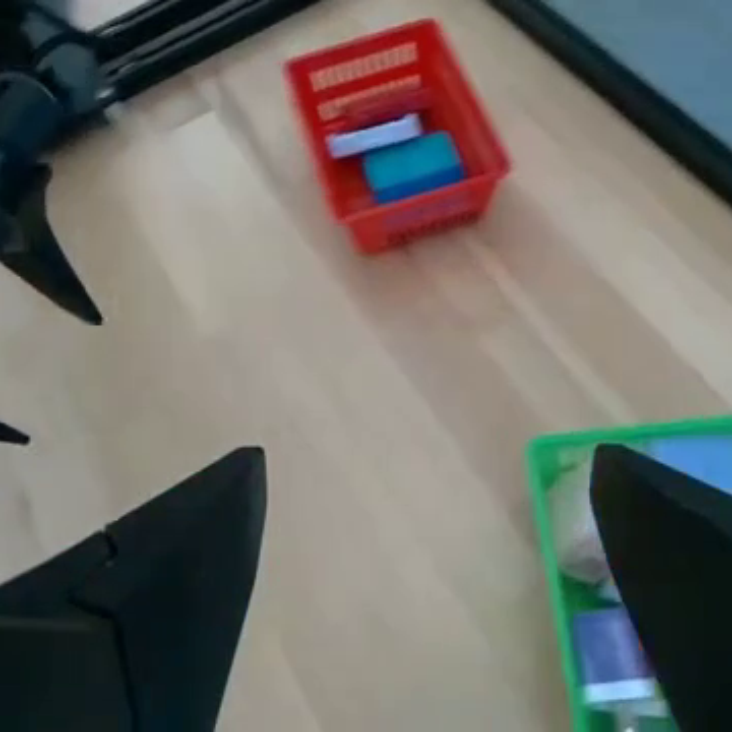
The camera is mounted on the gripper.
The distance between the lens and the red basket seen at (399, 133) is 45.6 centimeters.
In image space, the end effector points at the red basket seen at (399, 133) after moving up.
